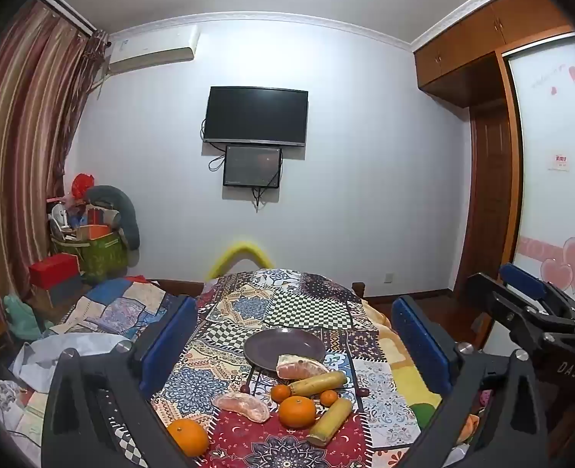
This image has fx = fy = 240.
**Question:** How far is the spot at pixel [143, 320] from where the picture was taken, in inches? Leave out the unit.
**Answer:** 32.3

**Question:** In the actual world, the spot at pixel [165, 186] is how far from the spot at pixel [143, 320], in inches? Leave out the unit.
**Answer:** 42.2

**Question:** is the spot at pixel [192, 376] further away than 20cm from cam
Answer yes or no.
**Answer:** yes

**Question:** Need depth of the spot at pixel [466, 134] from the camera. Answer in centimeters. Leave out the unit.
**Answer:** 172.6

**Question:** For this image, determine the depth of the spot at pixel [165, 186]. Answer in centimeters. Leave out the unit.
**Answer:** 155.7

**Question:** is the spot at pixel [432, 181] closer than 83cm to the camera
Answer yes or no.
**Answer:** no

